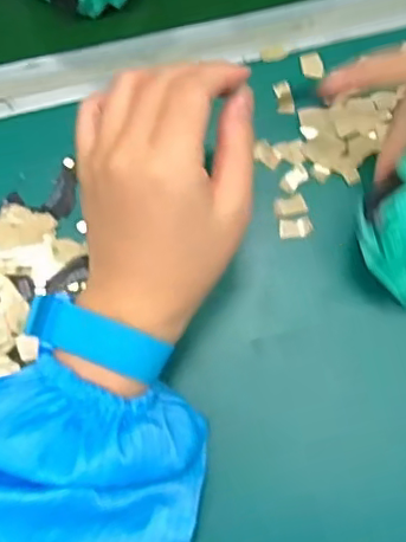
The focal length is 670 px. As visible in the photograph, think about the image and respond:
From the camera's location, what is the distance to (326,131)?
42.1cm

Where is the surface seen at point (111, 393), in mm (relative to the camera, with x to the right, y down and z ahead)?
(-40, 52, 321)

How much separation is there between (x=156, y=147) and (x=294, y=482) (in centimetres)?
21.1

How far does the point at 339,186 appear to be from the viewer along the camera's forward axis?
412 millimetres

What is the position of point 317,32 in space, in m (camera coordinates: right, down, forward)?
(0.078, -0.162, 0.433)

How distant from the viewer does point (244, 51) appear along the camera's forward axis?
0.431m

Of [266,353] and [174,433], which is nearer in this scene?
[174,433]

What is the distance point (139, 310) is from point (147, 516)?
0.301ft

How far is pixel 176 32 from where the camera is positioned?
0.434 metres

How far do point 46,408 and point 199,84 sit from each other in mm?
157

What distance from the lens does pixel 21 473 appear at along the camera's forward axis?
0.301m

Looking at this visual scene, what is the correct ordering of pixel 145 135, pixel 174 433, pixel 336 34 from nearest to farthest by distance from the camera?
pixel 145 135 → pixel 174 433 → pixel 336 34

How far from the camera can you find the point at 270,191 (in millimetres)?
413

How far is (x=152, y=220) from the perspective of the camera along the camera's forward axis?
0.996 ft

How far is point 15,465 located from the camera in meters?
0.302

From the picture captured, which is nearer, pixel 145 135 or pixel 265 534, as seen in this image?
pixel 145 135

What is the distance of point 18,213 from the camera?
406mm

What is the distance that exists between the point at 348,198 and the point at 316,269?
1.92 inches

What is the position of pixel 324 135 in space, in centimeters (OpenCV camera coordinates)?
(7.9, -8.7, 42.0)

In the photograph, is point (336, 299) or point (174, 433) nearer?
point (174, 433)

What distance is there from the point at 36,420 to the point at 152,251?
85mm

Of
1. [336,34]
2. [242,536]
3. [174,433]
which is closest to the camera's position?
[174,433]
